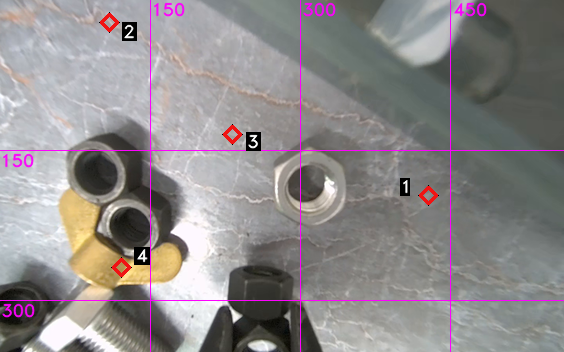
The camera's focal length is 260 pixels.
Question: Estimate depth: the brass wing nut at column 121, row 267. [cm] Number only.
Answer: 9.0

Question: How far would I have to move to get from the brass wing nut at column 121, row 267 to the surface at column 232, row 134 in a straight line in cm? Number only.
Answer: 6.0

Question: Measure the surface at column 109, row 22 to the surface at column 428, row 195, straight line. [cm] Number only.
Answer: 12.7

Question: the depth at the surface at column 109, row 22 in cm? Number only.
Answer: 8.4

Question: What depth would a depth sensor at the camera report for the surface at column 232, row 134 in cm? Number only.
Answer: 9.5

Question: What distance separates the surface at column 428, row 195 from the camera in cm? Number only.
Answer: 10.5

